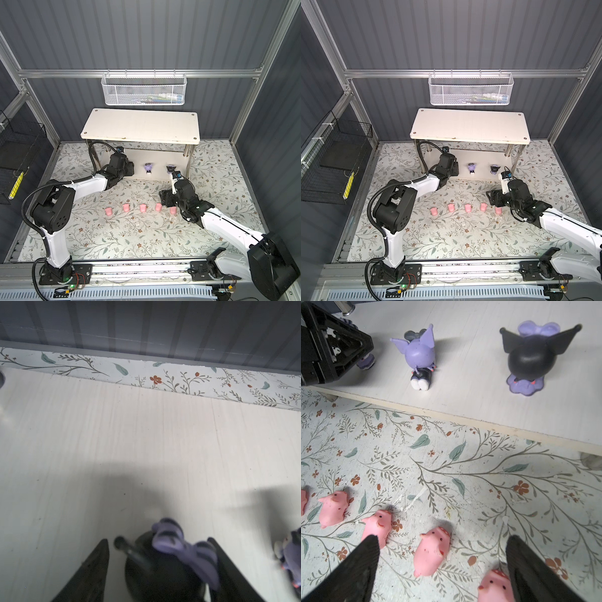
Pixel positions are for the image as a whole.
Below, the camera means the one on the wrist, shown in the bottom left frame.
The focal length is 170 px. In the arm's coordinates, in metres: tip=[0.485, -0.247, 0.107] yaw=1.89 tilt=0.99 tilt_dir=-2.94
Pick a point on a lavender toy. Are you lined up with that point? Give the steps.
Lavender toy: pixel (176, 546)
Where the gripper would land if lowered straight down: (155, 549)
Gap right in the picture: about 0.001 m
Gap up in the picture: about 0.001 m
Picture right, in the arm's axes = (cos(yaw), sin(yaw)) = (cos(1.89), sin(1.89)) = (-0.314, 0.949)
Picture up, in the arm's axes = (-sin(yaw), cos(yaw)) = (-0.949, -0.314)
Move = gap right * picture right + gap up * picture up = 0.001 * (-0.314, 0.949) + 0.001 * (-0.949, -0.314) = (-0.001, 0.001) m
New position = tip + move = (0.485, -0.247) + (-0.001, 0.001) = (0.484, -0.246) m
Length of the move = sqrt((-0.001)^2 + 0.001^2) = 0.001 m
Lined up (within 0.02 m)? 0.001 < 0.02, so yes
